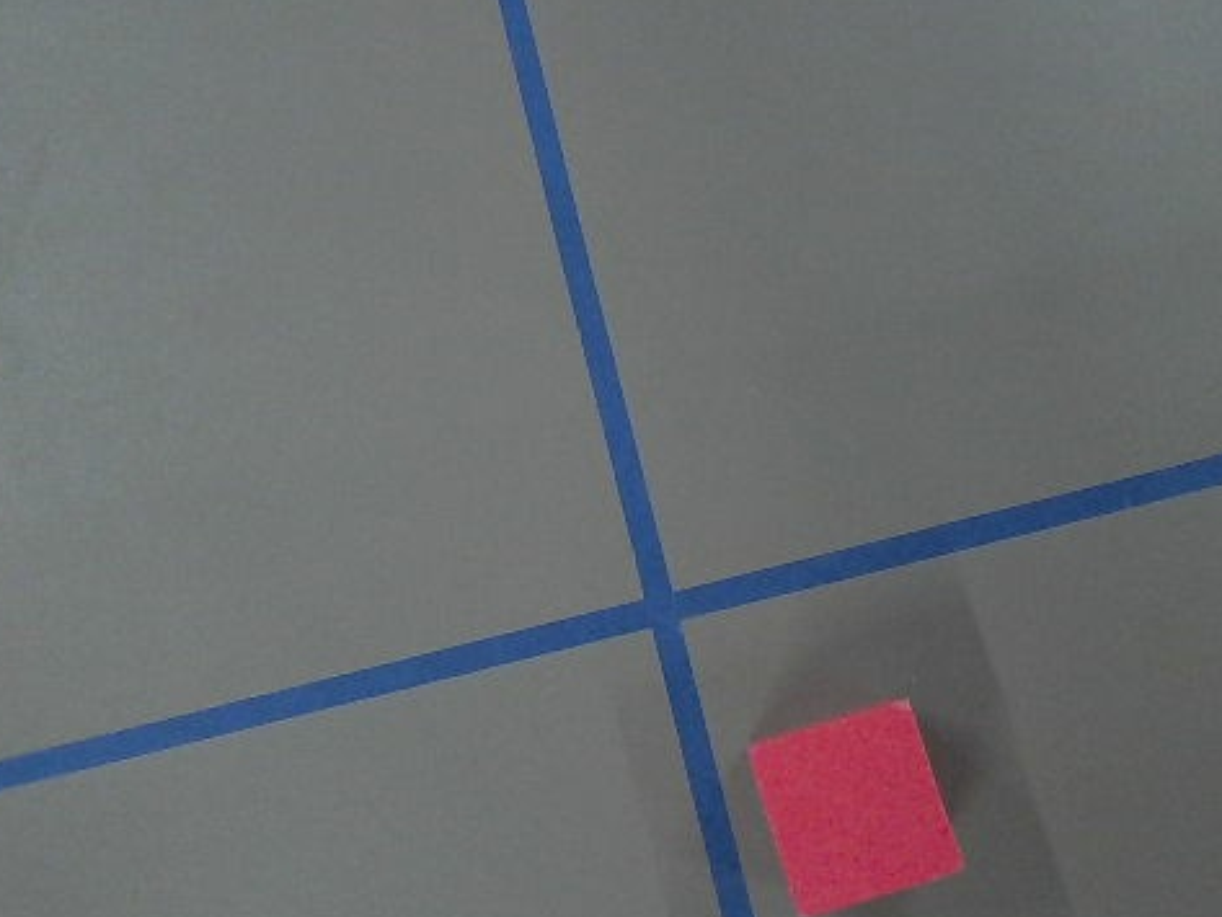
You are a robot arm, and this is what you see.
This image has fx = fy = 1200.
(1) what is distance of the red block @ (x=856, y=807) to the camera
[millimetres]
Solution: 343 millimetres
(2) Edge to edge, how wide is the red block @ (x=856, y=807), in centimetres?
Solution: 4.9 centimetres
